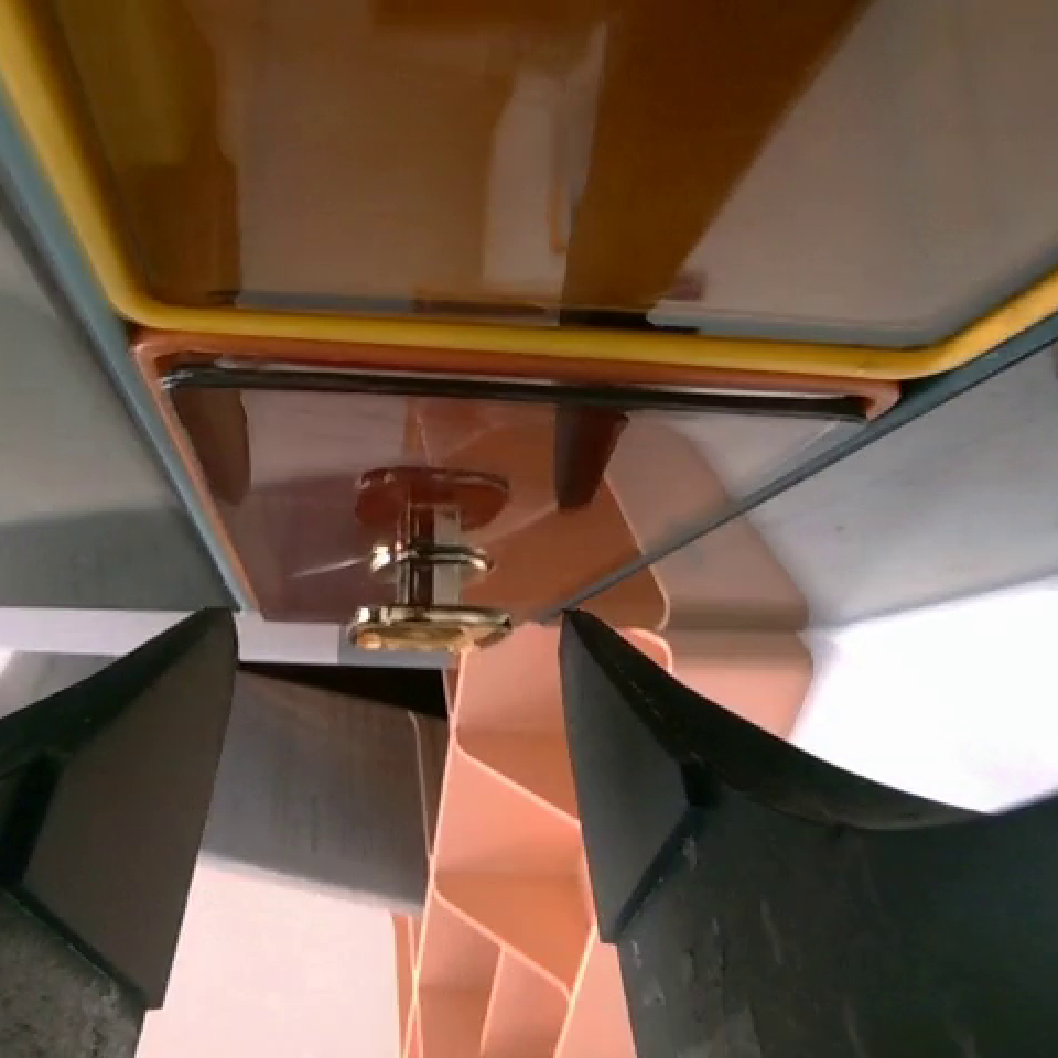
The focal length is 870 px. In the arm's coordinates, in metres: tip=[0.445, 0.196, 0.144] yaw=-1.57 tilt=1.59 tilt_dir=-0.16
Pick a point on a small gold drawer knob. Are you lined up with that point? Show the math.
Small gold drawer knob: pixel (426, 627)
Where the gripper would land if lowered vertically: (401, 634)
Offset right in the image ~ 0.002 m
Offset up in the image ~ 0.000 m
Image right, in the arm's axes = (cos(yaw), sin(yaw)) = (cos(-1.57), sin(-1.57)) = (0.001, -1.000)
Image up, in the arm's axes = (-sin(yaw), cos(yaw)) = (1.000, 0.001)
Move = offset right * image right + offset up * image up = 0.002 * (0.001, -1.000) + 0.000 * (1.000, 0.001) = (0.000, -0.002) m
Target = tip + move = (0.445, 0.196) + (0.000, -0.002) = (0.445, 0.194) m
Length of the move = sqrt(0.000**2 + (-0.002)**2) = 0.002 m
Lined up (within 0.02 m)? 0.002 < 0.02, so yes
